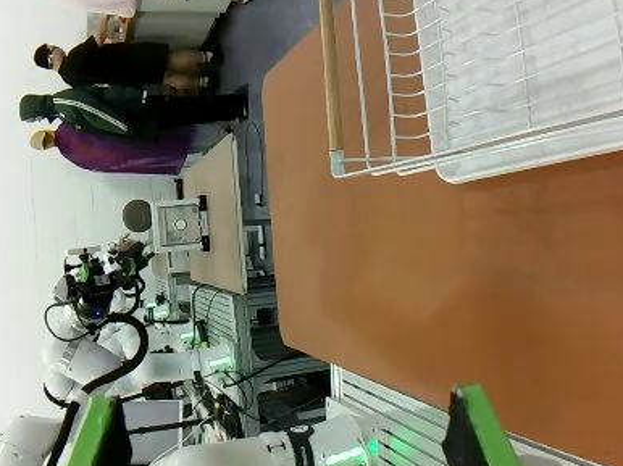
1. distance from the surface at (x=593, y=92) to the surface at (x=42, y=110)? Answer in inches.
163.9 inches
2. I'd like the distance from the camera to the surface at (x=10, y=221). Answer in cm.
479.7 centimeters
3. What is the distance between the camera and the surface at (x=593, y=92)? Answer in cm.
45.6 centimeters
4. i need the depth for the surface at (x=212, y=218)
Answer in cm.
249.0 centimeters
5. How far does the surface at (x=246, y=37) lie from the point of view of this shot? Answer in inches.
177.6 inches
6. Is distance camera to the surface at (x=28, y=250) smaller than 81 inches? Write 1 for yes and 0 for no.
0
